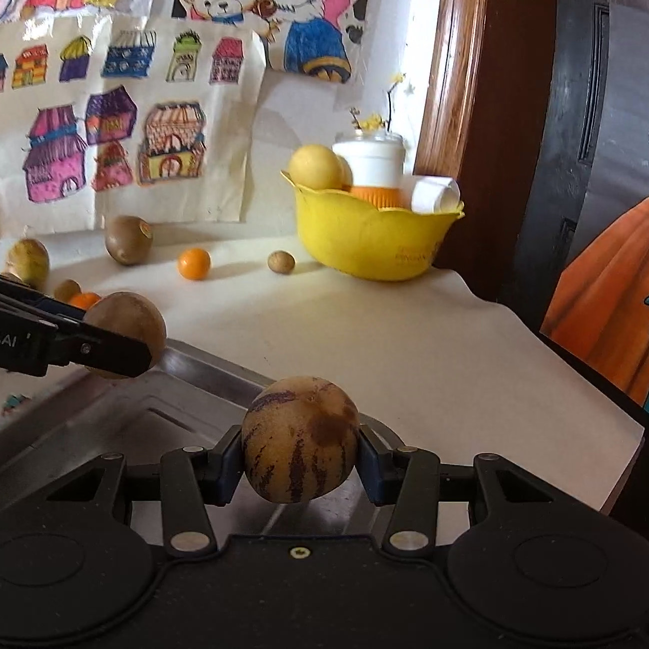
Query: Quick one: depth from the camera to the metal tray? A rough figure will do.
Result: About 23 centimetres.
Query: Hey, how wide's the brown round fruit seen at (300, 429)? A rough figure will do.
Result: About 4 centimetres.
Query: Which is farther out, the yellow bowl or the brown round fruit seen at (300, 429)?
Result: The yellow bowl.
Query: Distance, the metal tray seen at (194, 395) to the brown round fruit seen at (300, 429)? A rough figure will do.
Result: About 13 centimetres.
